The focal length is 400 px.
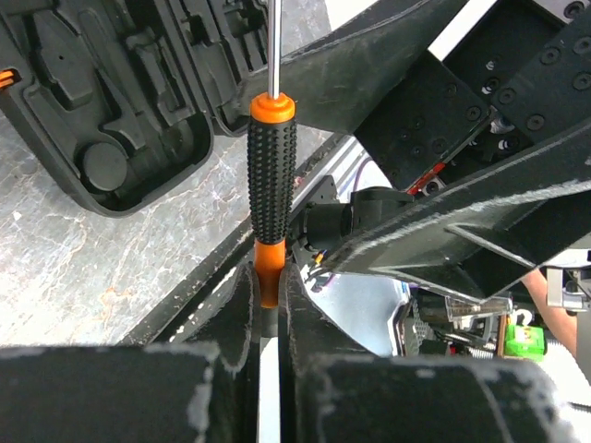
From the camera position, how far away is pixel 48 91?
0.837ft

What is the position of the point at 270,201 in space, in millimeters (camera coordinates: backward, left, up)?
(-114, 7, 6)

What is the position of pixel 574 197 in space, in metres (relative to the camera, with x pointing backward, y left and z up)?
(-0.136, -0.092, 0.008)

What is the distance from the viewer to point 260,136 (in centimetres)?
10.3

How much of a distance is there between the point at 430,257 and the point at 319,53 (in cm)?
8.1

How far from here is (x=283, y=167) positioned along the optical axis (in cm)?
10.9

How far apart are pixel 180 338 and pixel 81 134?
19.6 cm

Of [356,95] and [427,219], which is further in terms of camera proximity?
[356,95]

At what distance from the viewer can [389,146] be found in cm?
18.7

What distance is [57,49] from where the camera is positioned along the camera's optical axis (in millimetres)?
253

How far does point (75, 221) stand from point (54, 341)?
8.5 cm

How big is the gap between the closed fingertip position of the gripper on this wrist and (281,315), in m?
0.053

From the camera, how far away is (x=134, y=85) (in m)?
0.312

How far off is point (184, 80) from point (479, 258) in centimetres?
27.9

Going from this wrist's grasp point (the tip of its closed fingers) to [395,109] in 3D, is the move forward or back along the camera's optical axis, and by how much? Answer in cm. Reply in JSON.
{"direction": "forward", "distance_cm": 3.5}

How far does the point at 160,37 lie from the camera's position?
0.319 metres

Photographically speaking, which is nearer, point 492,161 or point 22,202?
point 492,161

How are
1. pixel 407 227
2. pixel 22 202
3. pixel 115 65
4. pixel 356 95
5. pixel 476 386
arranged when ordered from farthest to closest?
pixel 115 65 > pixel 22 202 > pixel 356 95 > pixel 407 227 > pixel 476 386

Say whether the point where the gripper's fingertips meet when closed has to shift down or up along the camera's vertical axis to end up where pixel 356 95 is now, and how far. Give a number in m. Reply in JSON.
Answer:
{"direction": "up", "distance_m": 0.072}

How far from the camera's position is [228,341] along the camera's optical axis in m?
0.078

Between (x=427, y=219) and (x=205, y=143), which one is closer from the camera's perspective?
(x=427, y=219)

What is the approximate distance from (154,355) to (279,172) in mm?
80

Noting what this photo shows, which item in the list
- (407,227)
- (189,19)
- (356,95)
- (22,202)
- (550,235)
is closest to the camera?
(407,227)

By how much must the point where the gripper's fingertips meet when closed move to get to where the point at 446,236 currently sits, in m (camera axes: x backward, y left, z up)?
(0.019, -0.057, 0.014)

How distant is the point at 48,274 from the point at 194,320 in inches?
5.83

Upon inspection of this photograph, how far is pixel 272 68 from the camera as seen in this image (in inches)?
3.73

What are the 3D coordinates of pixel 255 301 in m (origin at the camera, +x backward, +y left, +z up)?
(-0.105, 0.011, -0.021)
